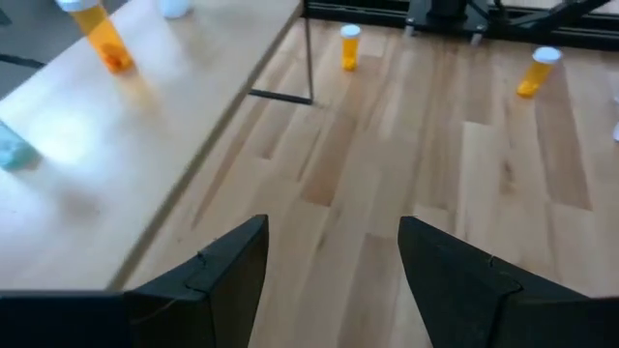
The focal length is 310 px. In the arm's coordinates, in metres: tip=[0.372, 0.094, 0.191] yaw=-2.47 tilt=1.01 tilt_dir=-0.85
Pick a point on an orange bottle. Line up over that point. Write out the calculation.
Orange bottle: at (89, 14)
Going straight down, the gripper lands at: (341, 341)
Error right in the picture ≈ -0.180 m
Error up in the picture ≈ 0.189 m
Picture right, in the arm's axes = (cos(yaw), sin(yaw)) = (cos(-2.47), sin(-2.47)) = (-0.783, -0.622)
Picture up, in the arm's axes = (-sin(yaw), cos(yaw)) = (0.622, -0.783)
Move = error right × picture right + error up × picture up = -0.180 × (-0.783, -0.622) + 0.189 × (0.622, -0.783) = (0.258, -0.036) m
Goal = tip + move = (0.372, 0.094) + (0.258, -0.036) = (0.630, 0.058) m
Distance to move = √(0.258² + (-0.036)²) = 0.260 m
Lined up to begin with (within 0.02 m)? 0.260 ≥ 0.02, so no
